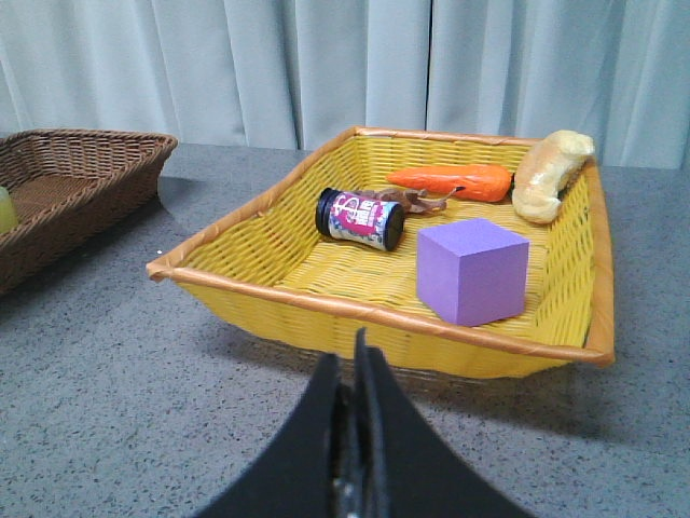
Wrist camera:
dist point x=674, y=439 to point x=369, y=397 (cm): 31
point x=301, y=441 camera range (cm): 8
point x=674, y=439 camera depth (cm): 32
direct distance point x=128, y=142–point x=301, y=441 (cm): 67
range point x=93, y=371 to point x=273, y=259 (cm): 17
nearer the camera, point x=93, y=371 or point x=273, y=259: point x=93, y=371
